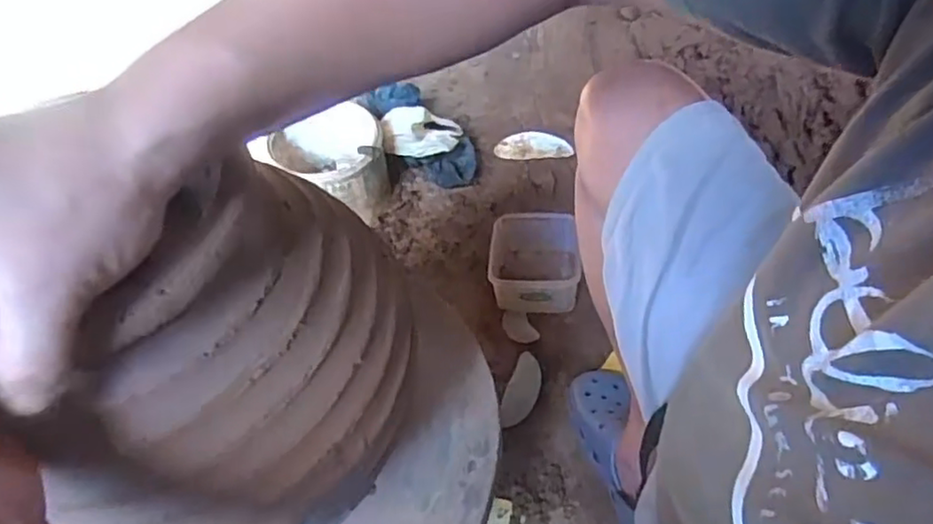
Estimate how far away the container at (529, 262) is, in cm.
96.6
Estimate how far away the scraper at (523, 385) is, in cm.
88.1
